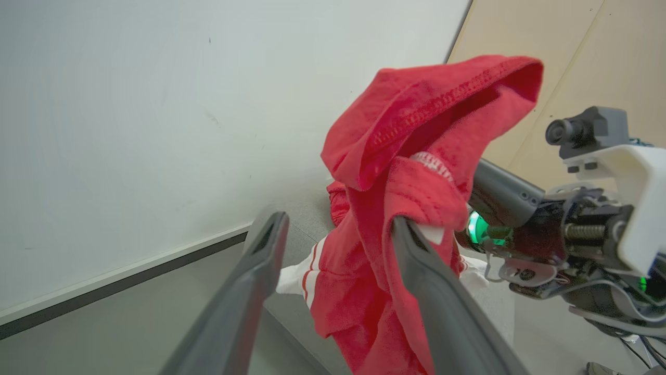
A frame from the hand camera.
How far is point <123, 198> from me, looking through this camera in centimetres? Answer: 52.1 cm or so.
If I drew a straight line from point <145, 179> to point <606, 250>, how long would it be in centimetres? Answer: I'd say 69.2 cm.
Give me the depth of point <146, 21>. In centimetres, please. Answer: It's roughly 41.5 cm from the lens.
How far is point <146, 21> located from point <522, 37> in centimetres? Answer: It's about 138.1 cm.
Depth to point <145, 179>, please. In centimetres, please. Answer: About 54.1 cm from the camera.
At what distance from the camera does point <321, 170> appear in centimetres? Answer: Point <321, 170> sits about 104.6 cm away.
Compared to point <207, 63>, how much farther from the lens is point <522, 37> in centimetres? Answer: Around 53.4 cm, I think.
